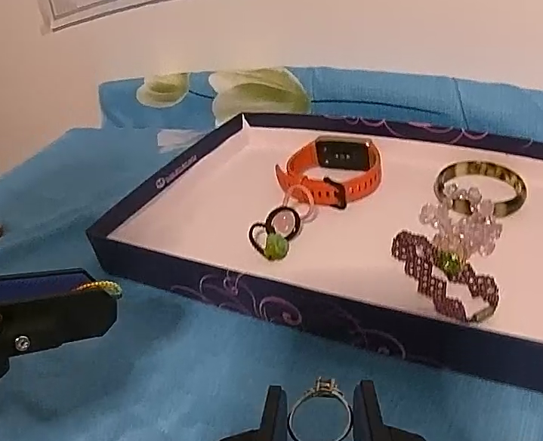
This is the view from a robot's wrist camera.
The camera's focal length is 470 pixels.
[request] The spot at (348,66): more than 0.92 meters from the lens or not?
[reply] no
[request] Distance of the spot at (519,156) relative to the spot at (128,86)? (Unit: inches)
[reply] about 18.6 inches
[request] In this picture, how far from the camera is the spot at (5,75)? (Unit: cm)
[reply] about 75.8 centimeters
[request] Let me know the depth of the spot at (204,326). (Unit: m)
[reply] about 0.232 meters
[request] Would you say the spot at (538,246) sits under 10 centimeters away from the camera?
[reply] no
